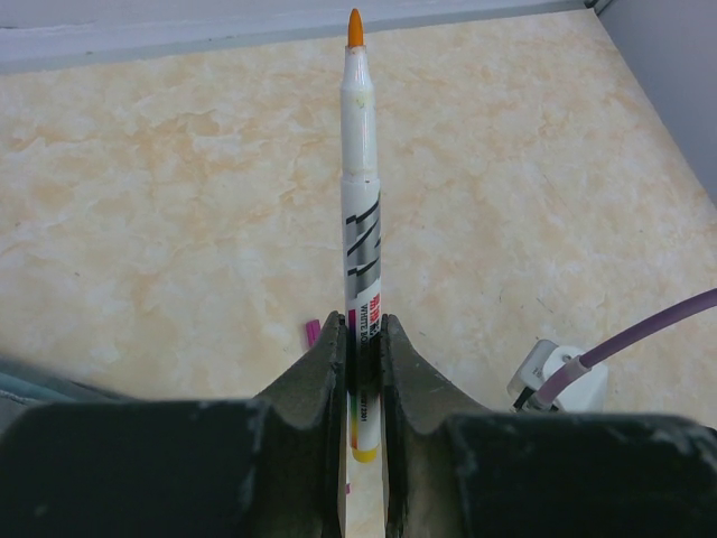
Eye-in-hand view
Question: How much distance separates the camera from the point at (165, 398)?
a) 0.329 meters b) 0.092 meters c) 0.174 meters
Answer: a)

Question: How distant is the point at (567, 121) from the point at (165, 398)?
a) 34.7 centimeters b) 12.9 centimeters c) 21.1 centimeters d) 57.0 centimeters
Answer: d)

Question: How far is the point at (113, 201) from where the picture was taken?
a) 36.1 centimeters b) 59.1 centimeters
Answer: a)

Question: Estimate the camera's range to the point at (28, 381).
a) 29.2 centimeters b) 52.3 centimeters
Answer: a)

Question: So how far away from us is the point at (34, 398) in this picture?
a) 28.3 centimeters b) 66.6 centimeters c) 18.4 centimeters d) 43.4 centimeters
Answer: a)

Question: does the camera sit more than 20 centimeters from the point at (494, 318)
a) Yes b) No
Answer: a)

